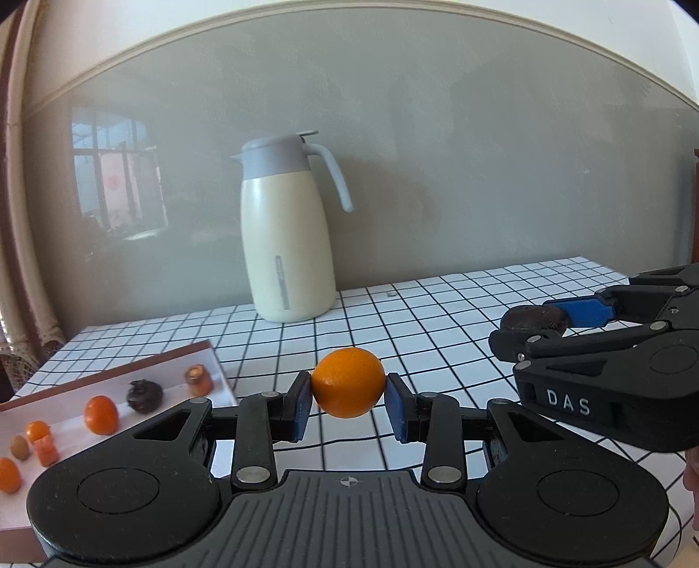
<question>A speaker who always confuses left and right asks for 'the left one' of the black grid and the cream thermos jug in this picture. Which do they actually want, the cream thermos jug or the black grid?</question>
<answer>The black grid</answer>
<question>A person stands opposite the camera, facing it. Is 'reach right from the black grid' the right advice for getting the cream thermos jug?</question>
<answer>Yes</answer>
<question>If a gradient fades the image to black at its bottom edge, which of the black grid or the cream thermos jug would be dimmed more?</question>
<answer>The black grid</answer>
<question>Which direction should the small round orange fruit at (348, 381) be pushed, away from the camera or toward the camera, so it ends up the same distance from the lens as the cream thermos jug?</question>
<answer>Away from the camera</answer>
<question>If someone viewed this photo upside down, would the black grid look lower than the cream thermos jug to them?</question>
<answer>No</answer>
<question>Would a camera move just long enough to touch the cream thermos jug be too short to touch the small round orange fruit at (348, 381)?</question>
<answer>No</answer>
